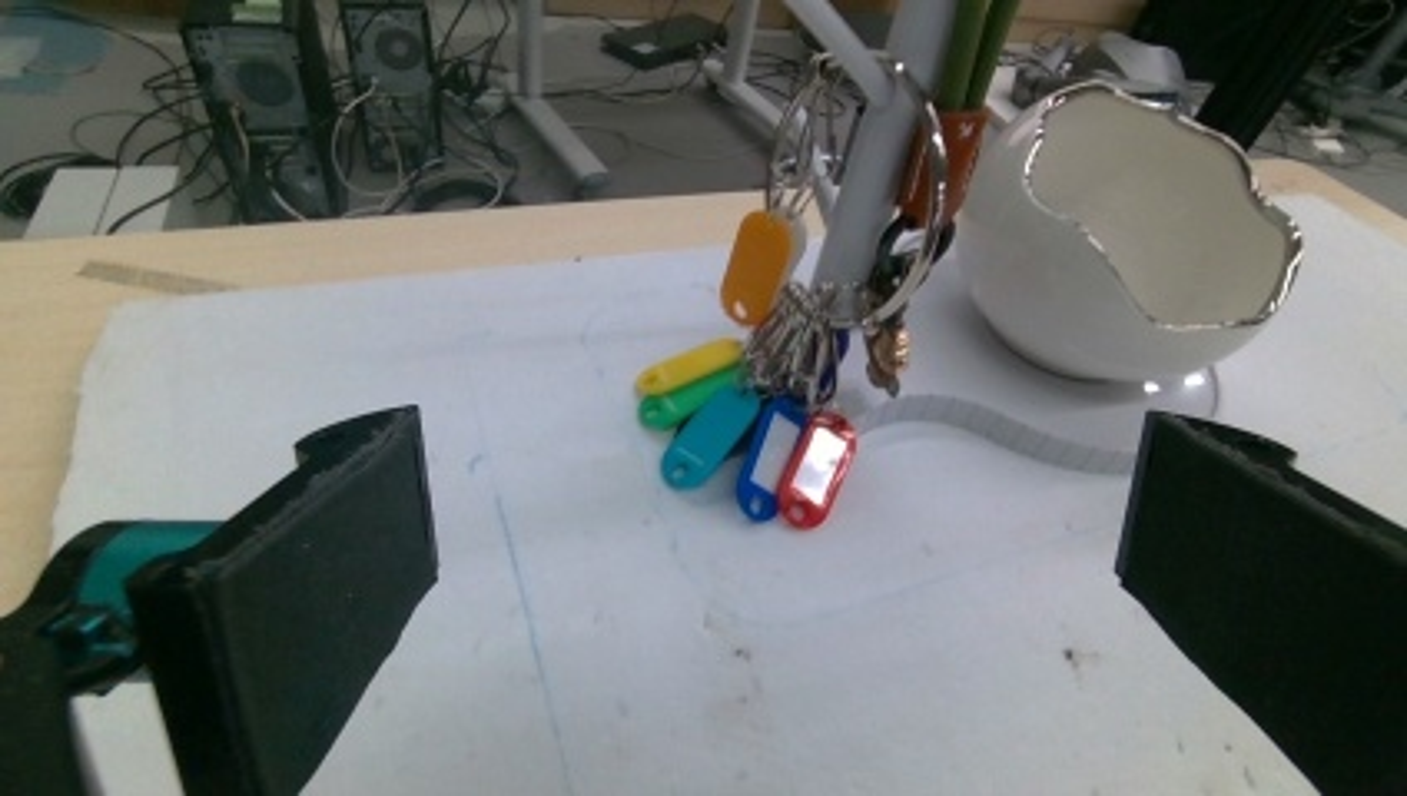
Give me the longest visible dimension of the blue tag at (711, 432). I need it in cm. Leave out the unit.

4.7

